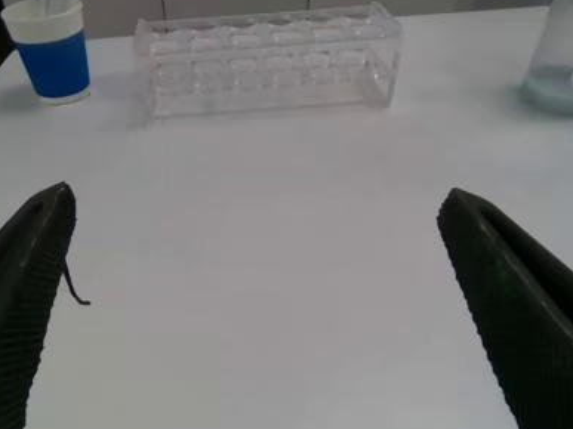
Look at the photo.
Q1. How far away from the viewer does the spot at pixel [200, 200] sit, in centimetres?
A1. 35.8 centimetres.

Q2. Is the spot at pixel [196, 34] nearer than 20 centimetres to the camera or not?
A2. No.

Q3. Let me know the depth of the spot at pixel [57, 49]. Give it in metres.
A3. 0.434 metres.

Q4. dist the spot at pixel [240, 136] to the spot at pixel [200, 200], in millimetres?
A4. 95 millimetres.

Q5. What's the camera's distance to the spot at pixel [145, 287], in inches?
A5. 11.5 inches.

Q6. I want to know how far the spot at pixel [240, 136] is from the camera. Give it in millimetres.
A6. 430 millimetres.

